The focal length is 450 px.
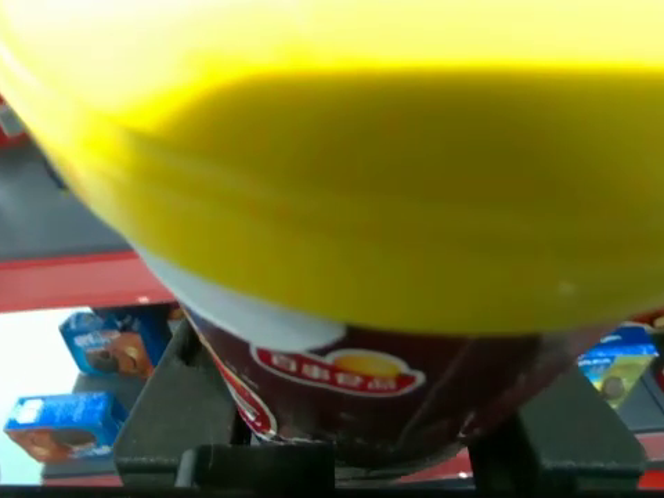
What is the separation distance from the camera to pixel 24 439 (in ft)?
1.82

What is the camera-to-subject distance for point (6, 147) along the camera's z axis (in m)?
0.43

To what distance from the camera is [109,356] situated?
0.67m

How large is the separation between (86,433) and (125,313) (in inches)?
6.53

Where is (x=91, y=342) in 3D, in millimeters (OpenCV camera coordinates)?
(-353, 137, 652)

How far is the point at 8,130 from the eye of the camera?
0.42 metres

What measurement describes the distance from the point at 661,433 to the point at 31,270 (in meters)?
0.77

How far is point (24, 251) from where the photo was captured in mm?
324

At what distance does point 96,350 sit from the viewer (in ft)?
2.18

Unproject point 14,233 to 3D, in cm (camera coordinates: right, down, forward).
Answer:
(-24.4, -1.2, 33.9)

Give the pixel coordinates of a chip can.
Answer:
(340, 379)

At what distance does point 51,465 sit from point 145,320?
0.22m

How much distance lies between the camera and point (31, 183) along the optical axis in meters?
0.39

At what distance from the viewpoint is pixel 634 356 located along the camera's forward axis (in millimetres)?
594
